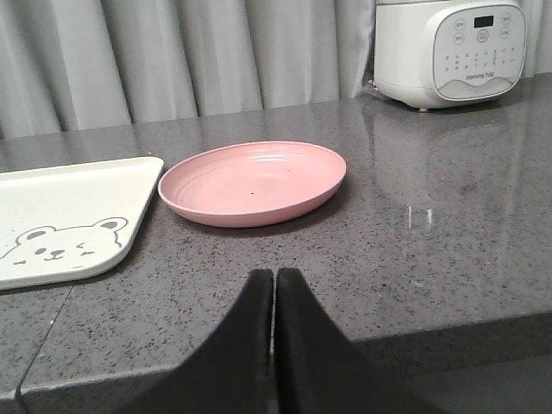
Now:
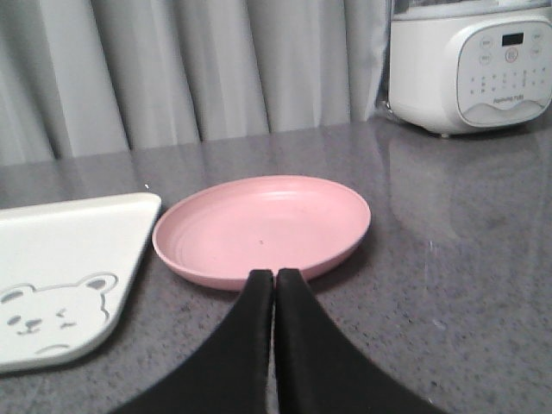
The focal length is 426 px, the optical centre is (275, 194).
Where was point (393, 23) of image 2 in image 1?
[378, 7]
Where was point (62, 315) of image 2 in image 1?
[81, 246]
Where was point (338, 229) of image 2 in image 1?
[319, 182]
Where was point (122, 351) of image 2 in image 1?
[135, 270]
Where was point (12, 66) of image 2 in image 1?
[23, 44]
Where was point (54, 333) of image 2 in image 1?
[76, 258]
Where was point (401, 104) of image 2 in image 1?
[384, 82]
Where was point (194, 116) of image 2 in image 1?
[192, 92]
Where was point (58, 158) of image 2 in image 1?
[65, 131]
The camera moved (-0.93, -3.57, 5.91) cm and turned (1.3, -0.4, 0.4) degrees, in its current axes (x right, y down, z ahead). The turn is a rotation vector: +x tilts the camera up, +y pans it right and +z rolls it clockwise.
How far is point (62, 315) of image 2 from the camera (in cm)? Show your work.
Match in image 1: (81, 246)
Lens distortion: small
With the camera's turn undone = (81, 246) rotated by (-1.3, 0.4, -0.4) degrees = (84, 257)
Shift in y = 257 - 315 = -58 px
Pixels from centre = 257 - 194 = 63 px
Depth = (focal length × move down - pixels from centre × move ahead) / shift = (426 × (-3.57) - 63 × 5.91) / (-58) = (-1520.82 - 372.33) / (-58) = -1893.15 / (-58) = 32.6 cm
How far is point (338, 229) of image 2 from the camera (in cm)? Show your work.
Match in image 1: (319, 182)
Lens distortion: small
With the camera's turn undone = (319, 182) rotated by (-1.3, 0.4, -0.4) degrees = (322, 191)
Shift in y = 191 - 229 = -38 px
Pixels from centre = 191 - 194 = -3 px
Depth = (focal length × move down - pixels from centre × move ahead) / shift = (426 × (-3.57) - (-3) × 5.91) / (-38) = (-1520.82 - (-17.73)) / (-38) = -1503.09 / (-38) = 39.6 cm
